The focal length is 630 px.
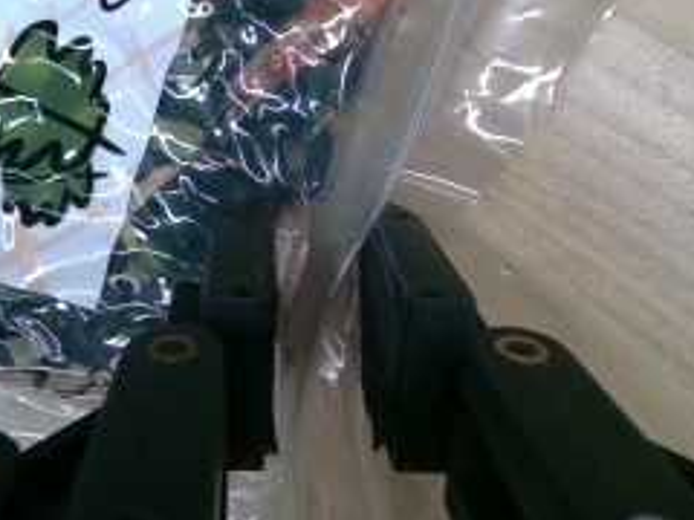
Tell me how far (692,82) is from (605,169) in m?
0.02

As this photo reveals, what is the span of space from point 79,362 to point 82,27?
0.188 ft

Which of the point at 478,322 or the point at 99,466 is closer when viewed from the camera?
the point at 99,466

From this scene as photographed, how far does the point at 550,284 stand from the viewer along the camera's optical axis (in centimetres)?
11.0

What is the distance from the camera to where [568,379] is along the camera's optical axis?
0.221 feet

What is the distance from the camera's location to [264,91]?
0.336 feet

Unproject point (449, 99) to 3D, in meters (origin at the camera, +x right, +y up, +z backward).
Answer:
(0.018, 0.028, -0.113)

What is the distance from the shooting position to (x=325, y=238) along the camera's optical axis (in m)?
0.10

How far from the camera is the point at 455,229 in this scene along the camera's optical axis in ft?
0.37

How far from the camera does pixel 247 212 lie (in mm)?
90

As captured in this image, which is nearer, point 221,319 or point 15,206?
point 221,319

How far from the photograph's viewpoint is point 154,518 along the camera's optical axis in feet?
0.16

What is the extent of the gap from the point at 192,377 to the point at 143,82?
0.195 ft

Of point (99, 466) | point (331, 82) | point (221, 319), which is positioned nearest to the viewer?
point (99, 466)

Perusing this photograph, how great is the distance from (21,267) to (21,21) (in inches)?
1.74

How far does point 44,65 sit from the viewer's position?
0.336ft

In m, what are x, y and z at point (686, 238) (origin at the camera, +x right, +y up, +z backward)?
(0.053, 0.004, -0.107)

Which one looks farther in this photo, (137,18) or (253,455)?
(137,18)

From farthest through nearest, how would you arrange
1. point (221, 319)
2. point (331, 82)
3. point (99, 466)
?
1. point (331, 82)
2. point (221, 319)
3. point (99, 466)

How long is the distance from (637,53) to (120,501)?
104 mm

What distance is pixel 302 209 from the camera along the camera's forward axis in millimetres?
95

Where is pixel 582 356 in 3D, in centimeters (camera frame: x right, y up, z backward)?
(3.7, -1.5, -10.8)
